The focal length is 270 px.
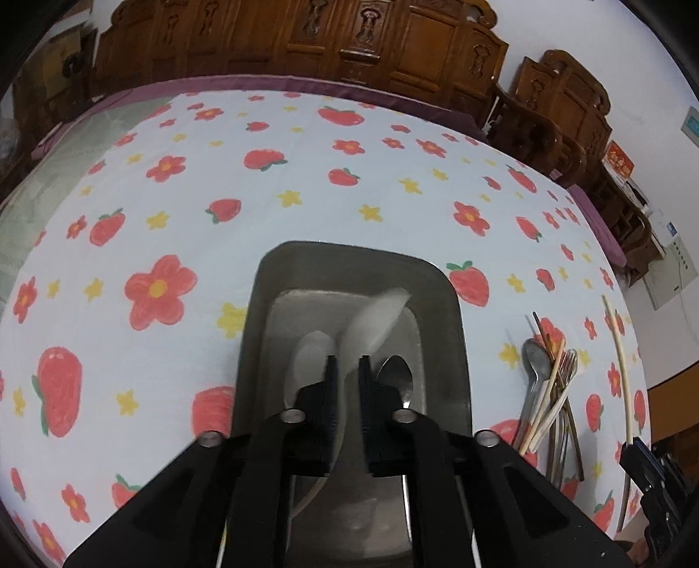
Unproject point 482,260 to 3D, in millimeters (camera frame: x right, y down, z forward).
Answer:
(146, -40, 267)

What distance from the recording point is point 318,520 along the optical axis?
123mm

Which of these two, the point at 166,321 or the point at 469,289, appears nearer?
the point at 166,321

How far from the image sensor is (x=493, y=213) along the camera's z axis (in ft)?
1.064

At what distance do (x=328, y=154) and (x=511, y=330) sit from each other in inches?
11.53

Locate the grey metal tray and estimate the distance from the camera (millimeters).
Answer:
[455, 332], 155 millimeters

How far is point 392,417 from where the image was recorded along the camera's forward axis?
0.255ft

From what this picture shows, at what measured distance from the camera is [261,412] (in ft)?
0.497

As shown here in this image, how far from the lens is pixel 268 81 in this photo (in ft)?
2.369

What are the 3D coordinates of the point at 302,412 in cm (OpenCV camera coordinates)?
(-1.5, 3.7, 8.0)

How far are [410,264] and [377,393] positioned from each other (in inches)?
3.84

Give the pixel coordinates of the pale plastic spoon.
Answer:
(376, 319)

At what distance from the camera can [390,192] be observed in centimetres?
28.9

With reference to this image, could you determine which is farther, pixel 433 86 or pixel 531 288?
pixel 433 86

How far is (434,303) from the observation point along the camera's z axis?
180mm

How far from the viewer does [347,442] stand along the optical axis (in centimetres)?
15.4

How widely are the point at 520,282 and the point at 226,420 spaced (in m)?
0.317

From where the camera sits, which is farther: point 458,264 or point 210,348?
point 458,264

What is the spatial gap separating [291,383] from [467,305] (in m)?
0.168

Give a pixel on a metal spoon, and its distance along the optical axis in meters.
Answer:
(536, 363), 0.208 meters
